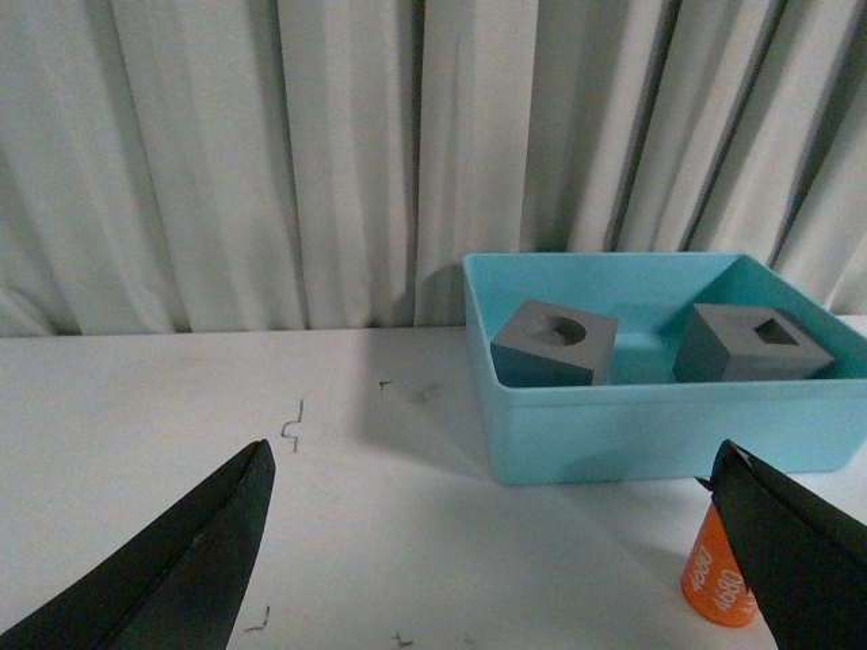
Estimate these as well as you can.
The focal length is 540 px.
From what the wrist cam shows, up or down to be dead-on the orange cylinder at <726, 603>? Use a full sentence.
To be aimed dead at the orange cylinder at <726, 603>, I should move in my camera view down.
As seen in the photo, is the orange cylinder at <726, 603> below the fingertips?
Yes.
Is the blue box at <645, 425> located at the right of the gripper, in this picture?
Yes
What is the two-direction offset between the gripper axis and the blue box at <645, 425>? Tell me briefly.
It's 14.7 centimetres right and 18.8 centimetres down.
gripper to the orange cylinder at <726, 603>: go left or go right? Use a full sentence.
To reach the orange cylinder at <726, 603>, the hand has to go right.
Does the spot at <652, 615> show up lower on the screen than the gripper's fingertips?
Yes.
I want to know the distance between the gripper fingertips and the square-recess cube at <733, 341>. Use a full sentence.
The gap from the gripper tips to the square-recess cube at <733, 341> is around 44.1 centimetres.
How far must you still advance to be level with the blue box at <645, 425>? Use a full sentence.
The along-axis distance from the fingertips to the blue box at <645, 425> works out to 23.1 centimetres.
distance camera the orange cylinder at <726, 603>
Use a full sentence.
In this image, the depth of the orange cylinder at <726, 603> is roughly 32.3 centimetres.
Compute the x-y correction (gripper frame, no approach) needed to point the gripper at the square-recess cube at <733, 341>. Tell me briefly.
Move 25.1 centimetres right and 17.0 centimetres down.
